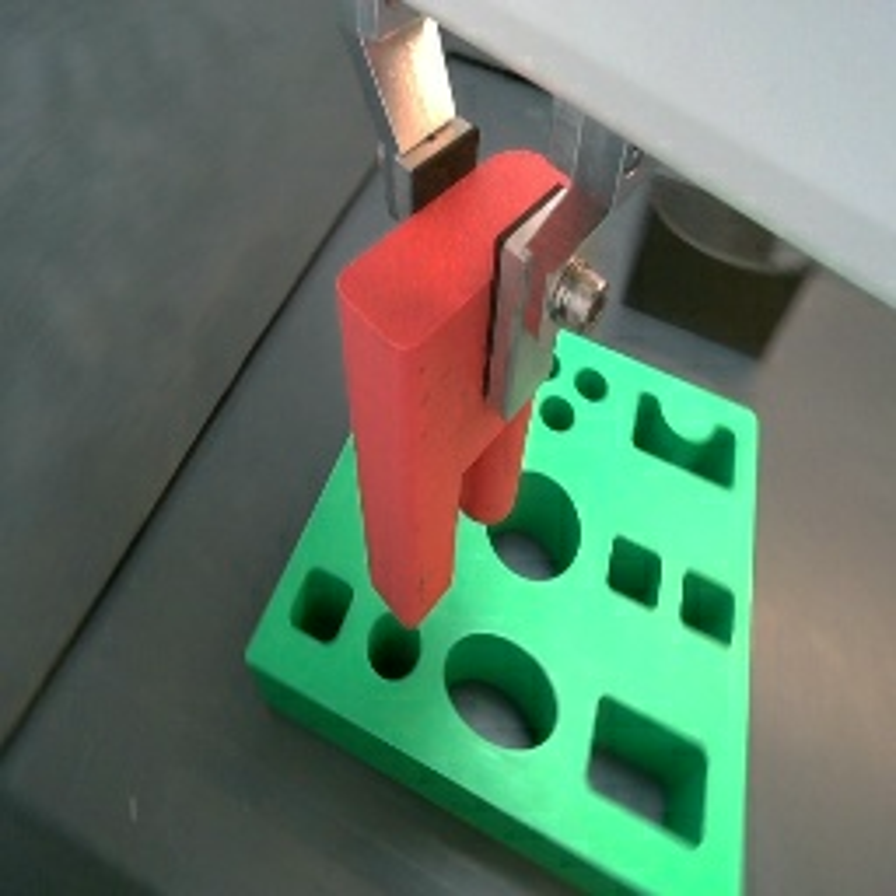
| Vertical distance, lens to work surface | 31.1 cm |
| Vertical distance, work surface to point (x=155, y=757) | 0.0 cm |
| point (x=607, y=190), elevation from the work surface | 24.9 cm |
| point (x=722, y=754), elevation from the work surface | 5.1 cm |
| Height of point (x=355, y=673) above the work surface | 5.1 cm |
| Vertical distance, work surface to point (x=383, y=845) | 0.0 cm |
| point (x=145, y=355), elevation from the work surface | 4.6 cm |
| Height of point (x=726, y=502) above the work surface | 5.0 cm |
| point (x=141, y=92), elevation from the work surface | 11.4 cm |
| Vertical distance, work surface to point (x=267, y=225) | 3.7 cm |
